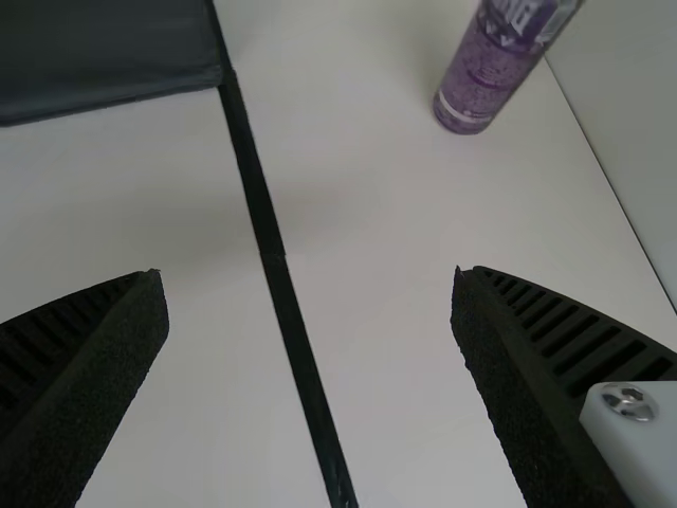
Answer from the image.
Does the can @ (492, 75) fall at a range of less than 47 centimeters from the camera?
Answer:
Yes.
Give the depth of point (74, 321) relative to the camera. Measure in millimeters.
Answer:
87 millimeters from the camera.
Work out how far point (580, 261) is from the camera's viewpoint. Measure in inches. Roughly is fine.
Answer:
I'd say 14 inches.
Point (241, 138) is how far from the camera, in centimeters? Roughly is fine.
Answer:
About 35 centimeters from the camera.
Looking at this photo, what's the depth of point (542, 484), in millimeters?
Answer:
Estimated at 67 millimeters.
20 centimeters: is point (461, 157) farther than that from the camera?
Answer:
Yes.
